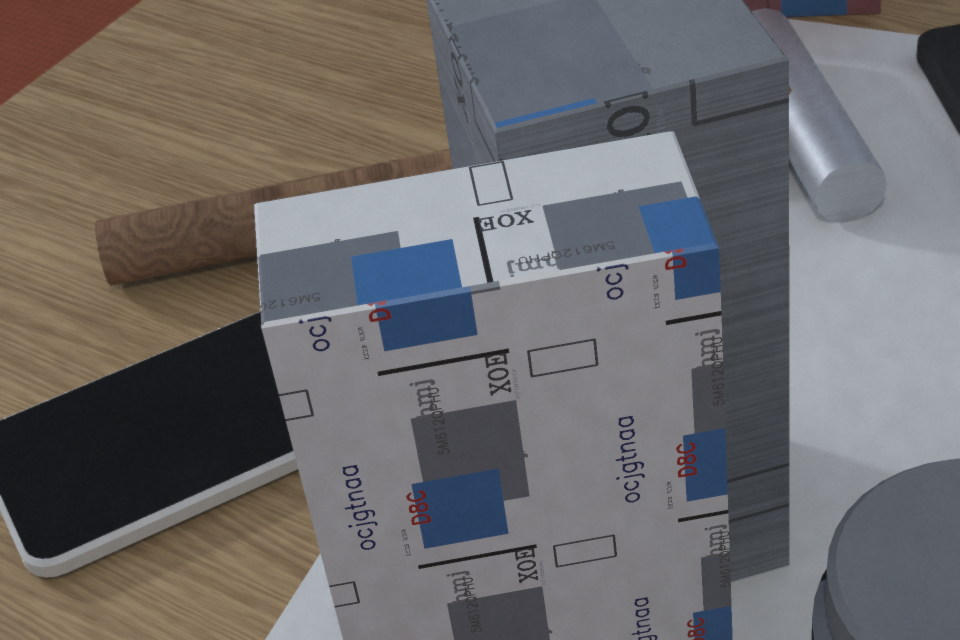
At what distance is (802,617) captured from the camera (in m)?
0.512

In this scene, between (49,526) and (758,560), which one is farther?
(49,526)

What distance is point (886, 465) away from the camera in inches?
21.76

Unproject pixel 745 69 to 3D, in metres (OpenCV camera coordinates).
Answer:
(0.061, -0.058, 0.409)

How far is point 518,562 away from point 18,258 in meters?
0.361

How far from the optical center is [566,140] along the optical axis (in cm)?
40.8

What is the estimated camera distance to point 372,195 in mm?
366

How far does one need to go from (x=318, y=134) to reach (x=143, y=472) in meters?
0.203

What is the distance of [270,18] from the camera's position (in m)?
0.805

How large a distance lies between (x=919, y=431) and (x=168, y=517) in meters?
0.241

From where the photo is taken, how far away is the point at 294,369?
1.138 ft

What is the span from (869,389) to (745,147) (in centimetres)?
18.0

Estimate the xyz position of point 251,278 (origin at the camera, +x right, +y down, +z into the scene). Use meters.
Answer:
(-0.086, -0.016, 0.663)

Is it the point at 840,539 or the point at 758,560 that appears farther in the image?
the point at 758,560

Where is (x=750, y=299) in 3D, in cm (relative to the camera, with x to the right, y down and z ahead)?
(7.0, -0.5, 45.5)

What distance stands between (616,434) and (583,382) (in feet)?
0.057

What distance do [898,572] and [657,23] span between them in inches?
5.58

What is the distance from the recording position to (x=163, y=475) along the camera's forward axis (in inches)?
22.63

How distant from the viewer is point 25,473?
0.583 m

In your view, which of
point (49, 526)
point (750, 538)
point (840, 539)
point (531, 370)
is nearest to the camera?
point (531, 370)

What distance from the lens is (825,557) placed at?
52.8 centimetres

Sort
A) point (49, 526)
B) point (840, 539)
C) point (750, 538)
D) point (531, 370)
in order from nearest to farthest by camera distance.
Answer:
point (531, 370) → point (840, 539) → point (750, 538) → point (49, 526)
